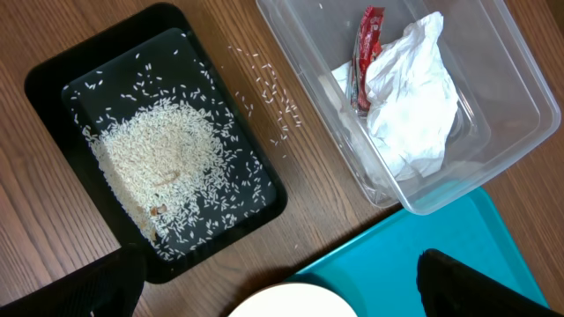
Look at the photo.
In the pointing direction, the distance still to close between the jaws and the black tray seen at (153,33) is 30.1 cm.
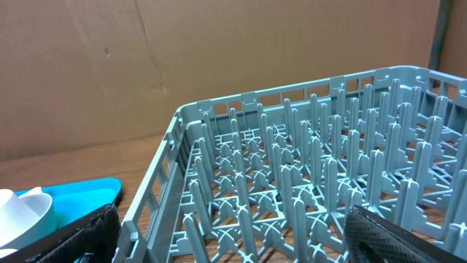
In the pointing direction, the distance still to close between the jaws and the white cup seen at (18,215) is 17.7 cm.
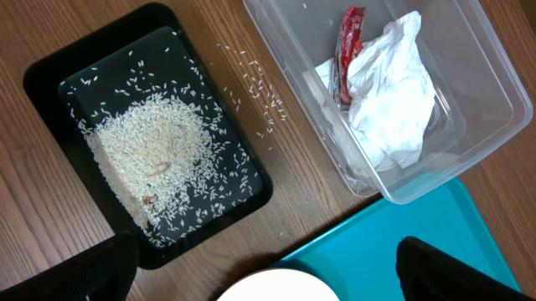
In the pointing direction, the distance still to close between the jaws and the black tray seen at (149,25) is 30.3 cm.
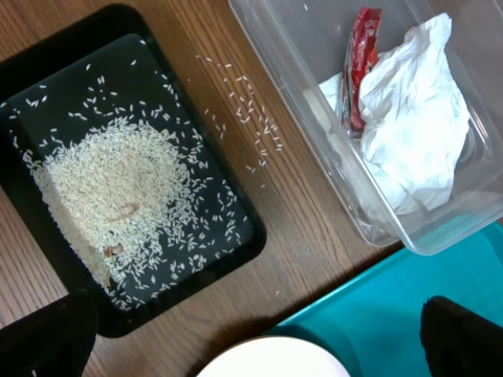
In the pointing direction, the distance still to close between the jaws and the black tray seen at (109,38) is 30.2 cm.
